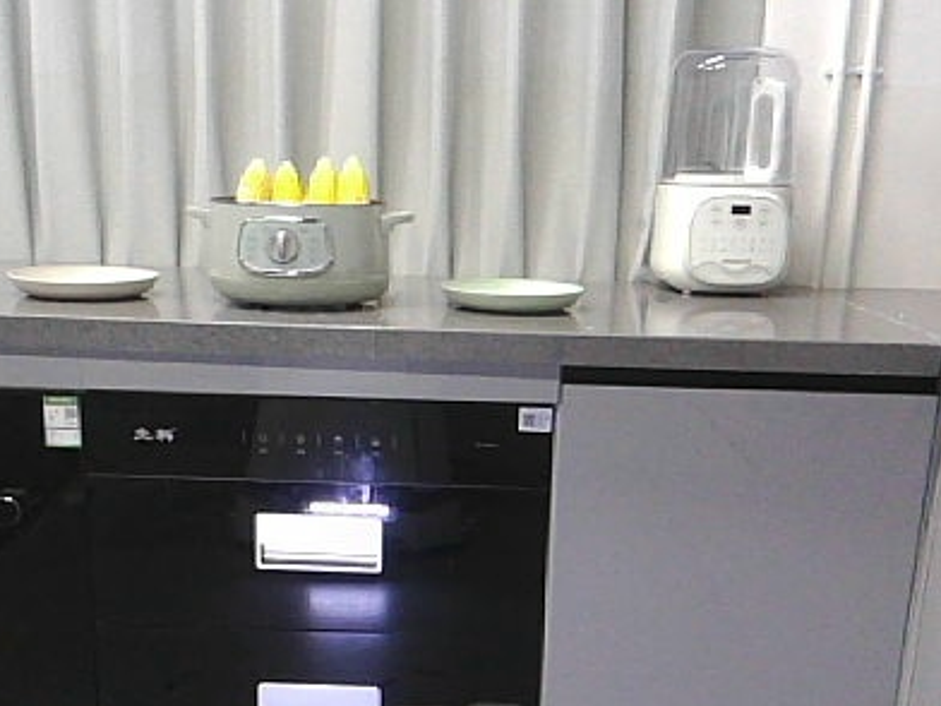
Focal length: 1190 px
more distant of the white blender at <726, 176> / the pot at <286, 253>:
The white blender
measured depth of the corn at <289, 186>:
166 cm
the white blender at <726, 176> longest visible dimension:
36 cm
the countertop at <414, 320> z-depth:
150 cm
